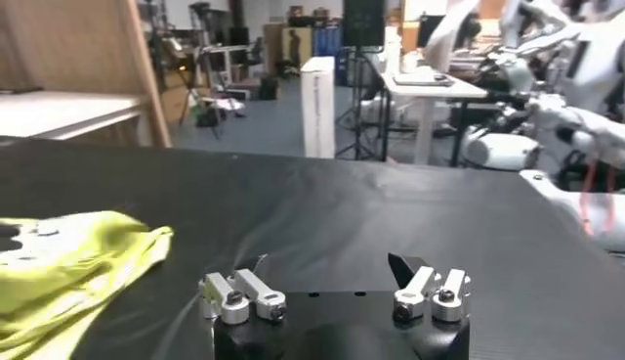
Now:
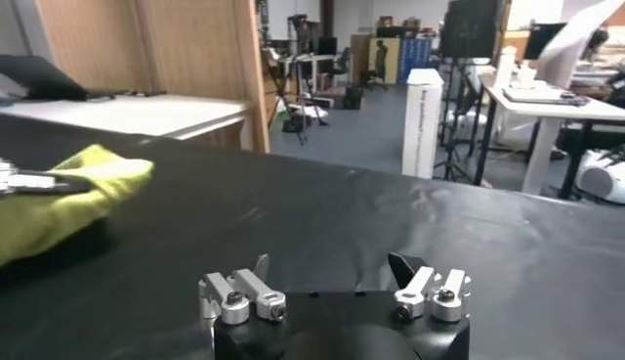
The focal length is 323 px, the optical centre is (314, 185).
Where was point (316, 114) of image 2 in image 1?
[231, 107]
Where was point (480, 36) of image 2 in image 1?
[372, 26]
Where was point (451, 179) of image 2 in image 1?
[360, 159]
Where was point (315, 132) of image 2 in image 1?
[231, 125]
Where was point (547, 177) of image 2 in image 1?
[442, 152]
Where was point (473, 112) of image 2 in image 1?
[379, 97]
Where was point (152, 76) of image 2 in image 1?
[22, 71]
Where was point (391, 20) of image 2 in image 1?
[301, 9]
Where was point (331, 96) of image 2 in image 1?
[246, 87]
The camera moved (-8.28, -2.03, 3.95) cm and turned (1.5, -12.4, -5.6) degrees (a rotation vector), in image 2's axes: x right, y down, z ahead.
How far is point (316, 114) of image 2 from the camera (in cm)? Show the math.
In image 1: (231, 107)
Lens distortion: small
Without the rotation = (231, 107) rotated by (-1.5, 12.4, 5.6) degrees = (310, 114)
Disparity in x = 310 - 316 = -6 px, too small to triangulate
Depth: about 427.4 cm
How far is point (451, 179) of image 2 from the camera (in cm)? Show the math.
In image 1: (360, 159)
Lens distortion: small
Without the rotation = (360, 159) rotated by (-1.5, 12.4, 5.6) degrees = (437, 175)
Disparity in x = 437 - 451 = -14 px
Pixels from centre = 437 - 314 = 123 px
Depth = (focal length * move right - pixels from centre * move ahead) / disparity = (323 * (-8.28) - 123 * 3.95) / (-14) = (-2674.44 - 485.85) / (-14) = -3160.29 / (-14) = 225.7 cm
